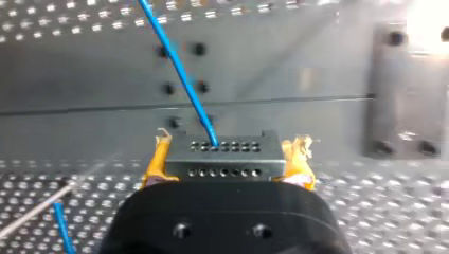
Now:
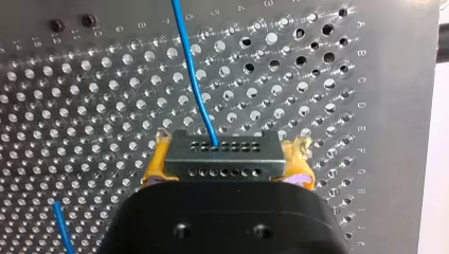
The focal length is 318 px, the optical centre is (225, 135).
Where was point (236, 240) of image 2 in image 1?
on the gripper
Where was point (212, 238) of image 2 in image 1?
on the gripper
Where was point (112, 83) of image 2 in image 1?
hidden
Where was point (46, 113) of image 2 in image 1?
hidden
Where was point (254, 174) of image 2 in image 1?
moved
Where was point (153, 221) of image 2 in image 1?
on the gripper
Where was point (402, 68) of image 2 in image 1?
out of view
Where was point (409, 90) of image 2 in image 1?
out of view
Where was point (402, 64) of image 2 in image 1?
out of view
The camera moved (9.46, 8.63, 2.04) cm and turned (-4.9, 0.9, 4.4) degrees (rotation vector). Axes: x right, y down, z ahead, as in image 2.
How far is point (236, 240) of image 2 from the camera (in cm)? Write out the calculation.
Match in image 1: it moves with the camera, so can't triangulate
Depth by eye ≈ 7.0 cm
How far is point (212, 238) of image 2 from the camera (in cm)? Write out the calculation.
Match in image 1: it moves with the camera, so can't triangulate
Depth by eye ≈ 7.1 cm
